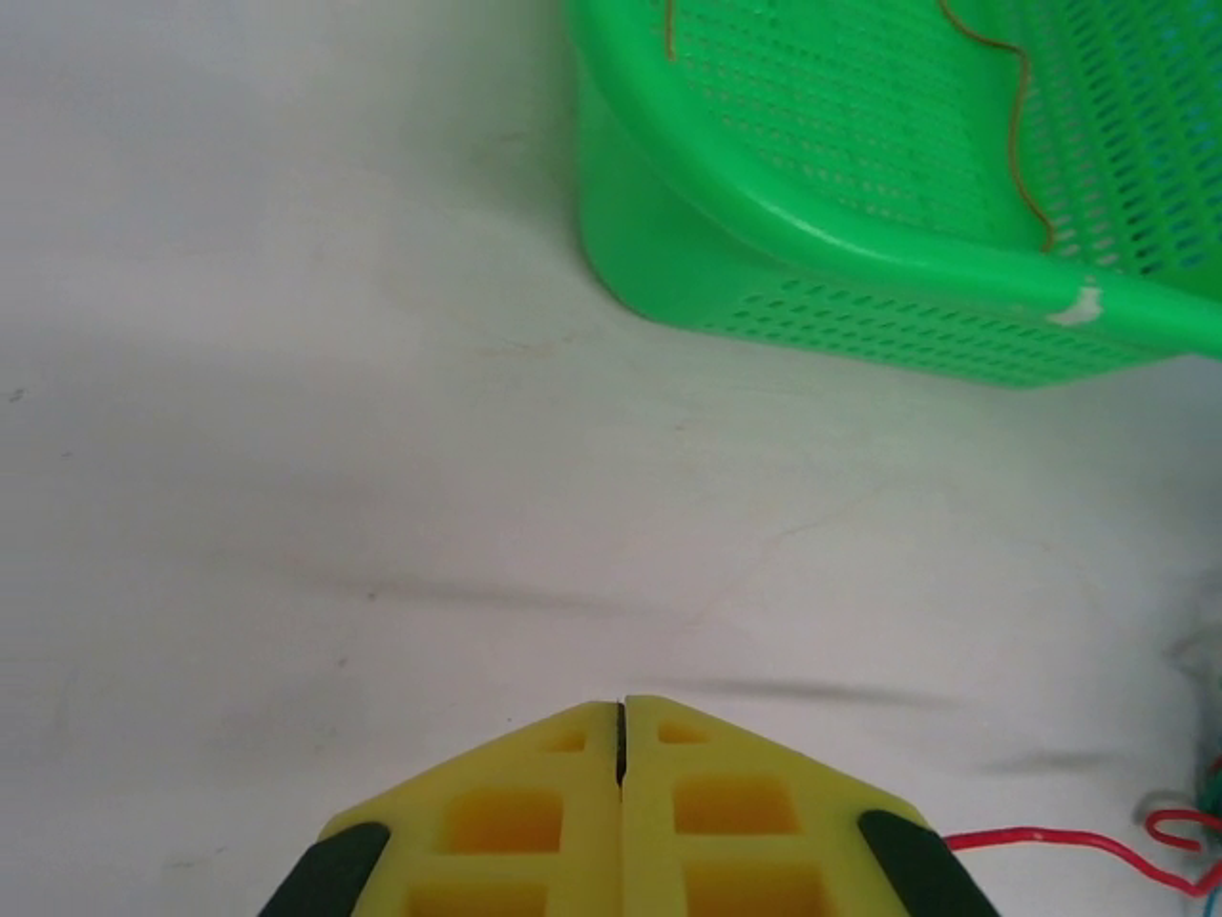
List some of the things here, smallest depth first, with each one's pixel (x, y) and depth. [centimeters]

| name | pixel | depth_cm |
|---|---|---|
| red wire | [999, 837] | 22.1 |
| green plastic basket | [816, 174] | 27.8 |

